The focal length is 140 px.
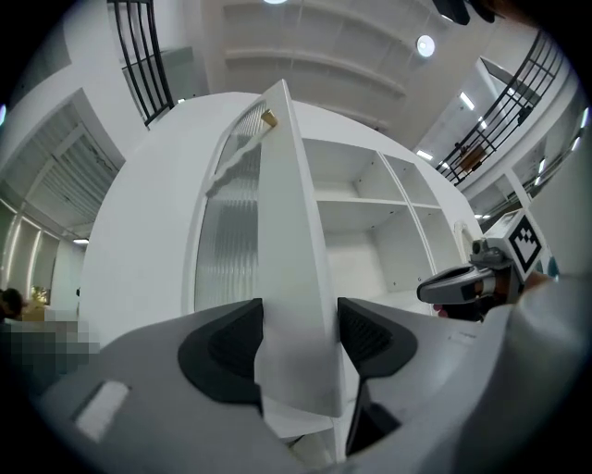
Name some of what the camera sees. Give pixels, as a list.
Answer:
- small brass knob (269, 119)

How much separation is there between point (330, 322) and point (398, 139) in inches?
222.99

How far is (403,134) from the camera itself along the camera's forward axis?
10.573 ft

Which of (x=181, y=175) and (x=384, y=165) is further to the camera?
(x=181, y=175)

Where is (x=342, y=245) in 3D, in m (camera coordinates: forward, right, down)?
(0.587, 0.195, 0.045)

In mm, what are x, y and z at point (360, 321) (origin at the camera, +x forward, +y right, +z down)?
(62, 33, 45)

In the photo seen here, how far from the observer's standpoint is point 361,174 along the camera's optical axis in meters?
0.680

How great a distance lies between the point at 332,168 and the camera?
63.8 cm

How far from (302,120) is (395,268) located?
125.2cm

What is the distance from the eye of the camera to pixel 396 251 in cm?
49.9

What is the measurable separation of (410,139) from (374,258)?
5.113m

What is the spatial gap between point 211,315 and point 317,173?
716 mm

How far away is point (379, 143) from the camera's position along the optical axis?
1.084m

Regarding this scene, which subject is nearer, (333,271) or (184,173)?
(333,271)

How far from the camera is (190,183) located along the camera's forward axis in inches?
22.84

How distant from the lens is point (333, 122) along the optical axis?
1071mm

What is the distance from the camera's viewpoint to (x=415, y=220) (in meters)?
0.414

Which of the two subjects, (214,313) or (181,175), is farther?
(181,175)
